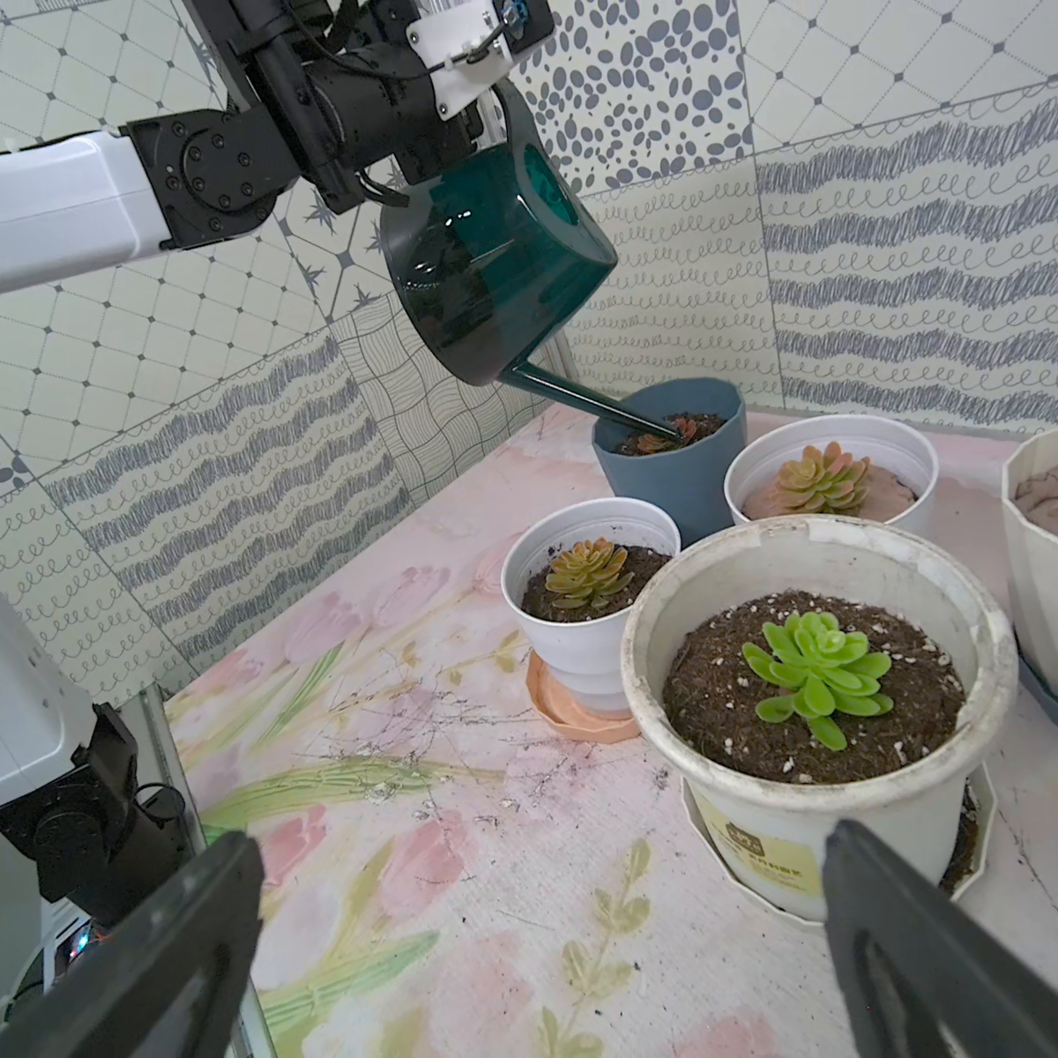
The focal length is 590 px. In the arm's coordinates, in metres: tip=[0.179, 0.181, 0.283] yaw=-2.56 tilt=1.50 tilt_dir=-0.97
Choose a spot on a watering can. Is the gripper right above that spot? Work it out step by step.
Watering can: at (499, 266)
Spot straight below the gripper: below the image
Error right in the image ≈ -0.023 m
Error up in the image ≈ 0.426 m
Image right, in the arm's axes = (cos(yaw), sin(yaw)) = (cos(-2.56), sin(-2.56)) = (-0.836, -0.549)
Image up, in the arm's axes = (-sin(yaw), cos(yaw)) = (0.549, -0.836)
Move = error right · image right + error up · image up = -0.023 · (-0.836, -0.549) + 0.426 · (0.549, -0.836) = (0.253, -0.344) m
New position = tip + move = (0.179, 0.181) + (0.253, -0.344) = (0.432, -0.163) m
Distance to move = √(0.253² + (-0.344)²) = 0.427 m
Lined up (within 0.02 m)? 0.427 ≥ 0.02, so no
